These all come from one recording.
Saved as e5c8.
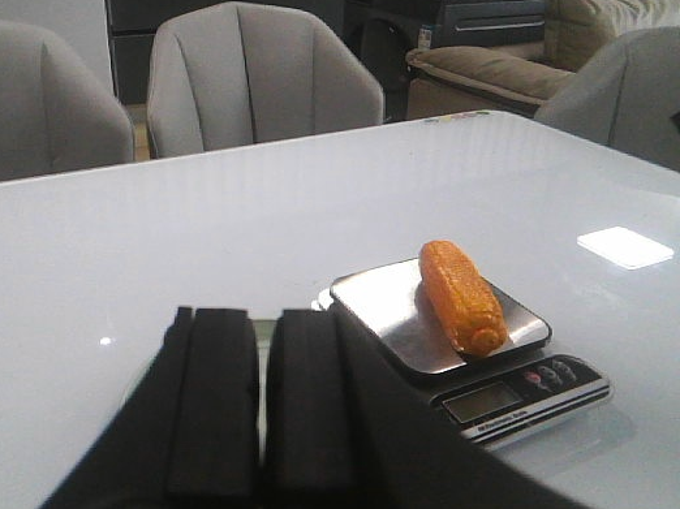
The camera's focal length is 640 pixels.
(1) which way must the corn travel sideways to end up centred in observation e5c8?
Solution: left
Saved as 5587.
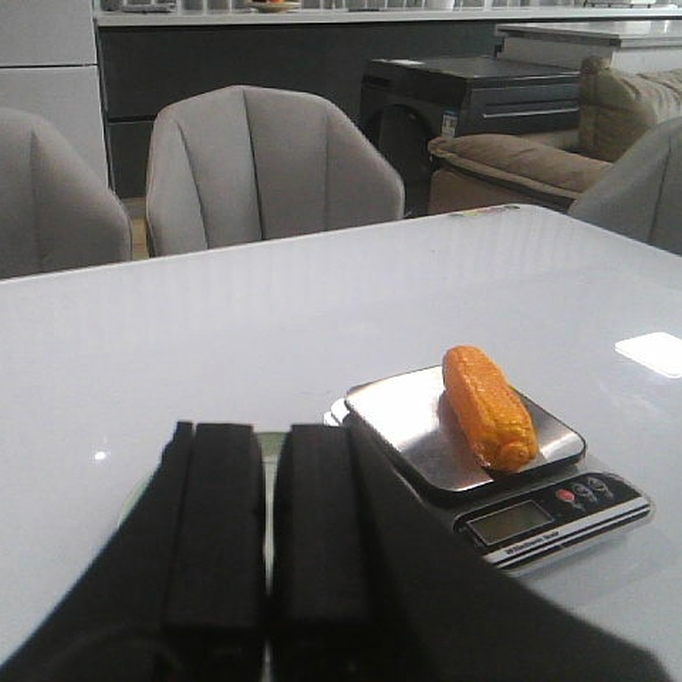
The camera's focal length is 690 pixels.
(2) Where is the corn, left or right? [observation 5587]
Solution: right
